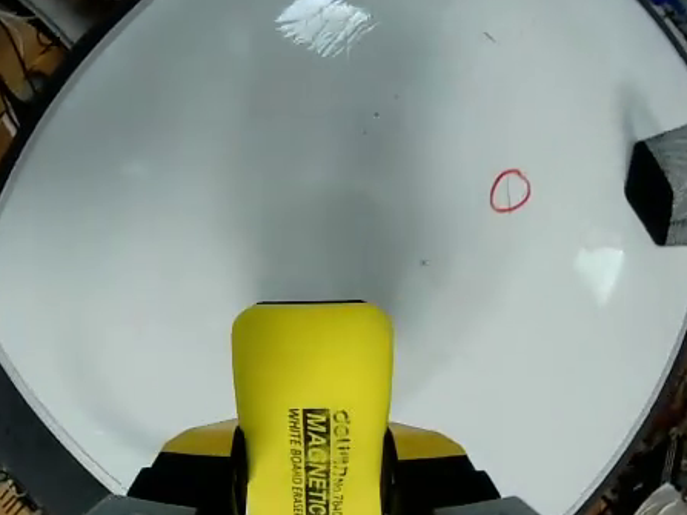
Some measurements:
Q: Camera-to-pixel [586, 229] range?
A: 18.0 centimetres
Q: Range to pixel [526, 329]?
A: 17.5 centimetres
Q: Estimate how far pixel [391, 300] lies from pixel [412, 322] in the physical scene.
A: 1.7 centimetres
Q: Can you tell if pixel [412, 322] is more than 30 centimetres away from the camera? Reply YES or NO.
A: NO
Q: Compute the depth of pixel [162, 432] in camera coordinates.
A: 16.0 centimetres
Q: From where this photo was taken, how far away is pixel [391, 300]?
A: 17.1 centimetres
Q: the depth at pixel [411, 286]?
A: 17.1 centimetres
